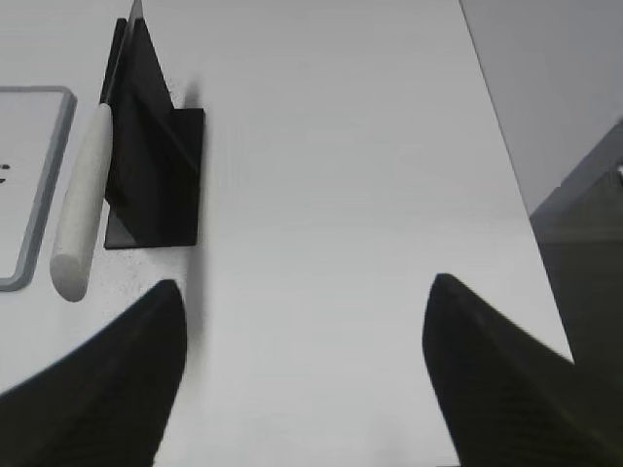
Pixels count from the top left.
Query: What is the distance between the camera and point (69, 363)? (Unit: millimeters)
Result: 80 mm.
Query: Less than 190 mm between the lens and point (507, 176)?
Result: No.
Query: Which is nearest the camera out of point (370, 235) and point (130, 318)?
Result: Point (130, 318) is closest.
